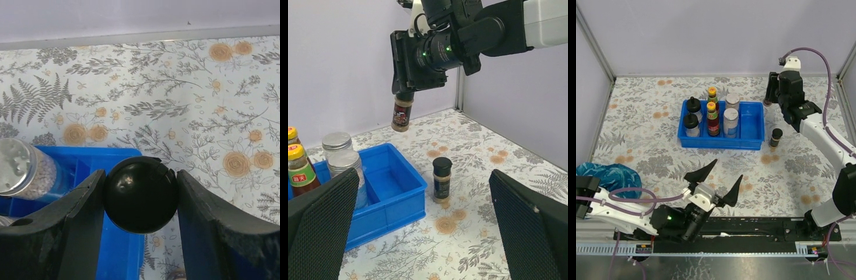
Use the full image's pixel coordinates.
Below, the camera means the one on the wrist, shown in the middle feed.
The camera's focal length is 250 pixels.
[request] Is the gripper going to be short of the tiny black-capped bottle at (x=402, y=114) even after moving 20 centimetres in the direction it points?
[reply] yes
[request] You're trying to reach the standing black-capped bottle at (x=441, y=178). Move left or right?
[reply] To grasp the standing black-capped bottle at (x=441, y=178), the jaws have to slide right.
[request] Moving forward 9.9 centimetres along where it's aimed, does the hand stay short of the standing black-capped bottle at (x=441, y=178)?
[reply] yes
